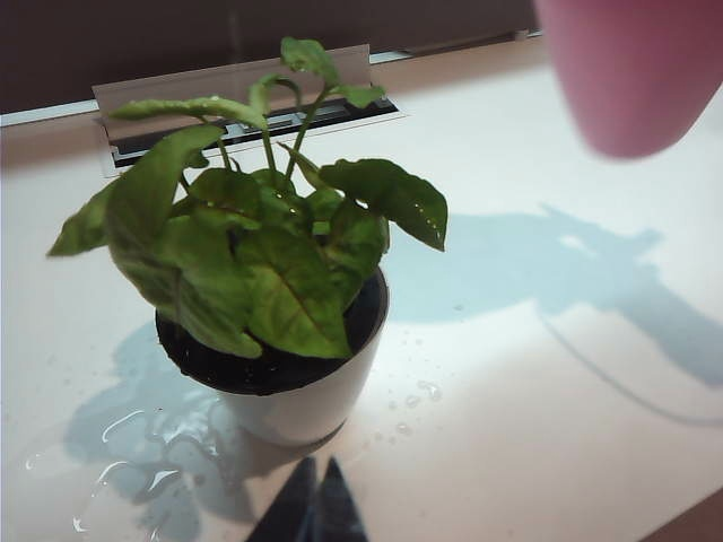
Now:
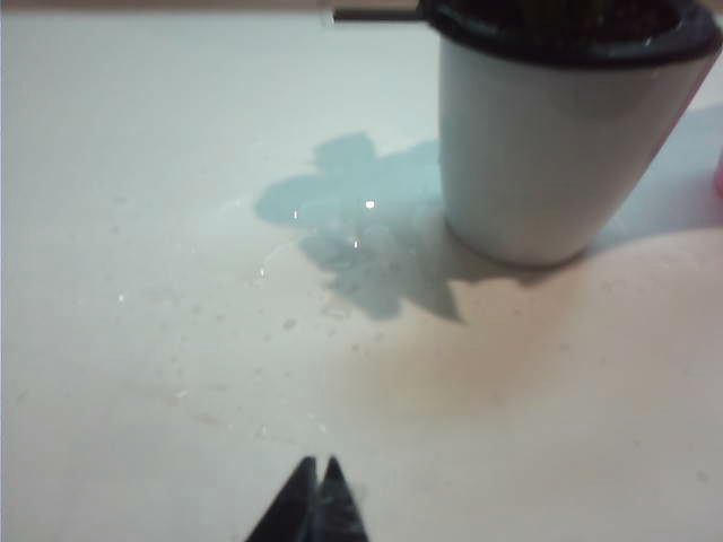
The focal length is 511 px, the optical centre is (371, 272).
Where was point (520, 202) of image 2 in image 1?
[278, 429]
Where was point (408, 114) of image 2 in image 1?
hidden
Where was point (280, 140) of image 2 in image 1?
[79, 350]
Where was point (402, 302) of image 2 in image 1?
[204, 518]
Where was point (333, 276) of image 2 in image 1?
[145, 507]
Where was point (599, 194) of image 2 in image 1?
[334, 411]
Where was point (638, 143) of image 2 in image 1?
[345, 388]
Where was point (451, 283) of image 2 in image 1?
[248, 482]
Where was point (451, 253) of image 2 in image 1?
[246, 448]
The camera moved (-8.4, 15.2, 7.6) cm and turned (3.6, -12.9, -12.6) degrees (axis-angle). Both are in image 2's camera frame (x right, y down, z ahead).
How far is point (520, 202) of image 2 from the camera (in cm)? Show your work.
Same point in image 1: (278, 429)
Lens distortion: small
Without the rotation = (278, 429) rotated by (-3.6, 12.9, 12.6) degrees = (357, 449)
Disparity in y = 449 - 202 = 247 px
Pixels from centre = 449 - 272 = 177 px
Depth = (focal length · move down - pixels from centre · move ahead) / disparity = (511 · 15.2 - 177 · 7.6) / 247 = (7767.2 - 1345.2) / 247 = 6422 / 247 = 26.0 cm
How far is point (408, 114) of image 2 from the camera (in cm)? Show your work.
Same point in image 1: hidden, so can't triangulate
Depth ≈ 43.8 cm
